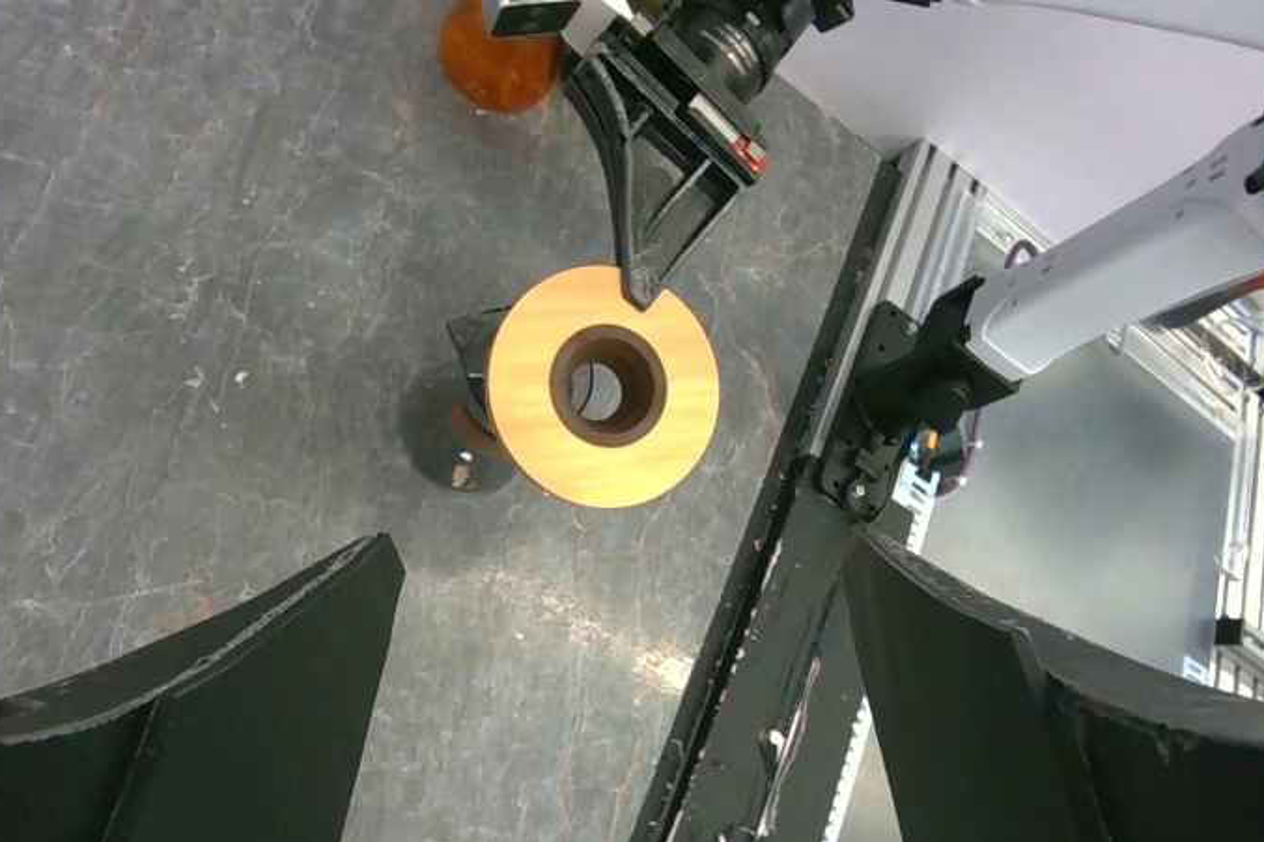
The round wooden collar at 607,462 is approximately twelve centimetres in width.
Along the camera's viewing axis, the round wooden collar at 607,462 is thirty-nine centimetres out.
